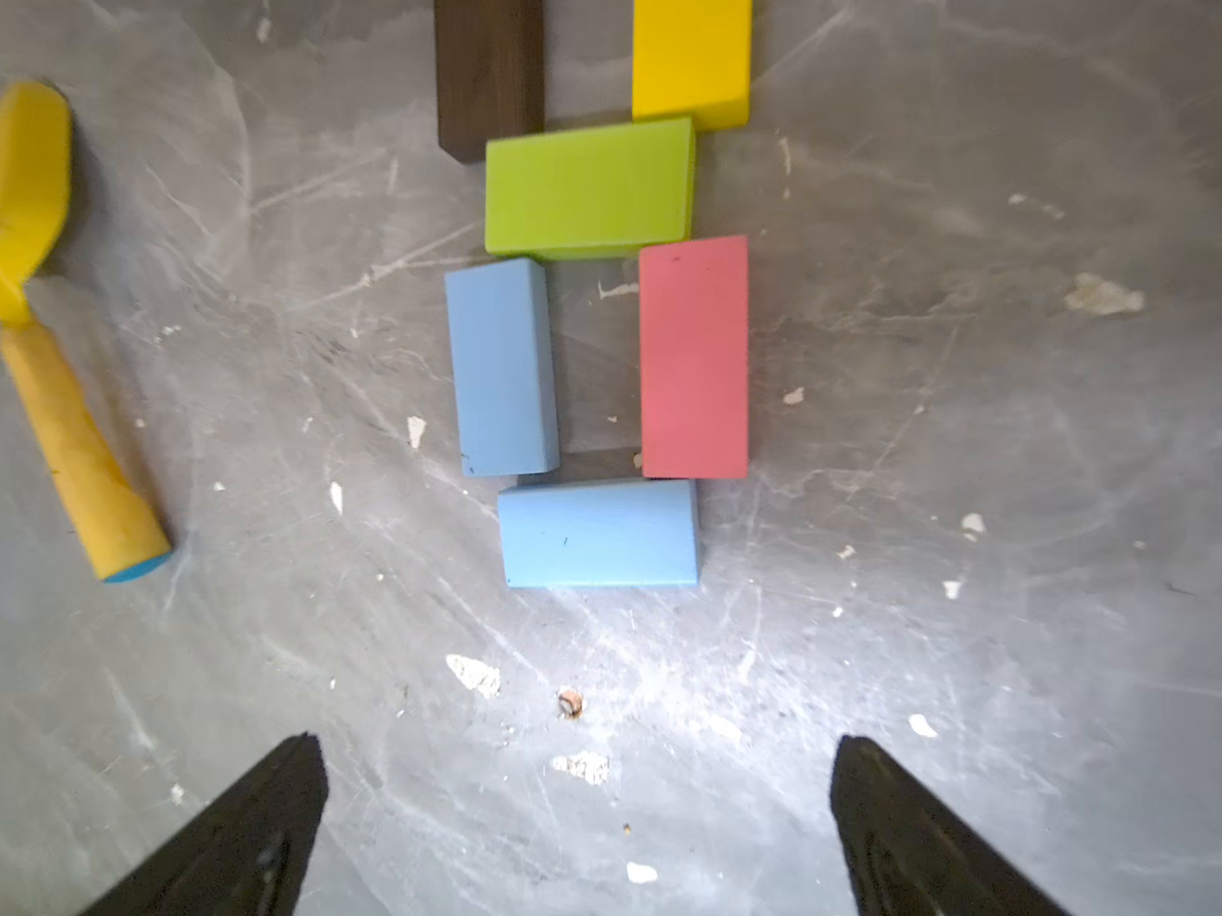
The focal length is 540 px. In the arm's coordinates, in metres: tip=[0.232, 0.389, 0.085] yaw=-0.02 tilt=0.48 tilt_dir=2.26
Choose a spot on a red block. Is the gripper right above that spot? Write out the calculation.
Red block: at (695, 284)
Where the gripper would land: (649, 607)
Error right in the image ~ 0.013 m
Error up in the image ~ 0.089 m
Image right, in the arm's axes = (cos(yaw), sin(yaw)) = (cos(-0.02), sin(-0.02)) = (1.000, -0.020)
Image up, in the arm's axes = (-sin(yaw), cos(yaw)) = (0.020, 1.000)
Move = error right * image right + error up * image up = 0.013 * (1.000, -0.020) + 0.089 * (0.020, 1.000) = (0.015, 0.089) m
New position = tip + move = (0.232, 0.389) + (0.015, 0.089) = (0.247, 0.478) m
Length of the move = sqrt(0.015**2 + 0.089**2) = 0.090 m
Lined up (within 0.02 m)? 0.090 >= 0.02, so no
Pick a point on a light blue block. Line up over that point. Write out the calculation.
Light blue block: at (594, 532)
Where the gripper would land: (649, 607)
Error right in the image ~ -0.013 m
Error up in the image ~ 0.025 m
Image right, in the arm's axes = (cos(yaw), sin(yaw)) = (cos(-0.02), sin(-0.02)) = (1.000, -0.020)
Image up, in the arm's axes = (-sin(yaw), cos(yaw)) = (0.020, 1.000)
Move = error right * image right + error up * image up = -0.013 * (1.000, -0.020) + 0.025 * (0.020, 1.000) = (-0.012, 0.025) m
New position = tip + move = (0.232, 0.389) + (-0.012, 0.025) = (0.220, 0.414) m
Length of the move = sqrt((-0.012)**2 + 0.025**2) = 0.028 m
Lined up before the move (within 0.02 m)? 0.028 >= 0.02, so no
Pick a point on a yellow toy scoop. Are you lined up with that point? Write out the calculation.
Yellow toy scoop: at (12, 198)
Where the gripper would land: (649, 607)
Error right in the image ~ -0.237 m
Error up in the image ~ 0.128 m
Image right, in the arm's axes = (cos(yaw), sin(yaw)) = (cos(-0.02), sin(-0.02)) = (1.000, -0.020)
Image up, in the arm's axes = (-sin(yaw), cos(yaw)) = (0.020, 1.000)
Move = error right * image right + error up * image up = -0.237 * (1.000, -0.020) + 0.128 * (0.020, 1.000) = (-0.234, 0.133) m
New position = tip + move = (0.232, 0.389) + (-0.234, 0.133) = (-0.002, 0.522) m
Length of the move = sqrt((-0.234)**2 + 0.133**2) = 0.269 m
Lined up (within 0.02 m)? 0.269 >= 0.02, so no
